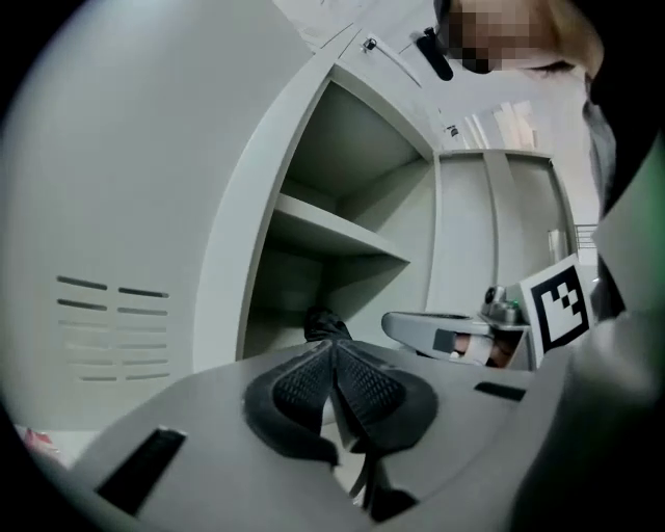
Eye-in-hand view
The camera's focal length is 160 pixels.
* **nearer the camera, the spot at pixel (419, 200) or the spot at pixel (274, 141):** spot at pixel (274, 141)
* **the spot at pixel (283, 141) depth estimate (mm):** 103
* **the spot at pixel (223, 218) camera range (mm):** 86
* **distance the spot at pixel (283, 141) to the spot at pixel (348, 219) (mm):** 424
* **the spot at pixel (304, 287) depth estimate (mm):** 548
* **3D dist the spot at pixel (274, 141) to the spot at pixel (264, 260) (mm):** 429
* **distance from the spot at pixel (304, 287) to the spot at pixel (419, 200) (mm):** 437
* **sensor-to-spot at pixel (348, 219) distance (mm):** 513
